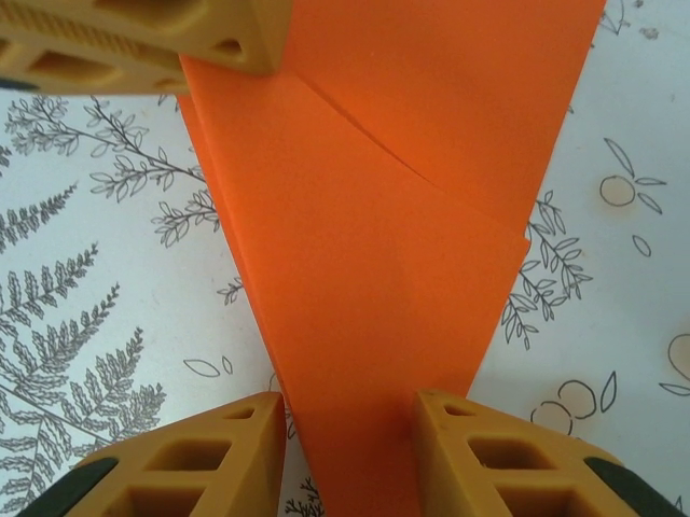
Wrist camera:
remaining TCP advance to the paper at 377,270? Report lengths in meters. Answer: 0.016m.
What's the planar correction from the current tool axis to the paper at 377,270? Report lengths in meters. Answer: 0.007m to the right; 0.027m up.
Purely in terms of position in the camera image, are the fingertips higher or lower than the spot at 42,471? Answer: Higher.
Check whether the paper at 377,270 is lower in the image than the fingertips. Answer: No.
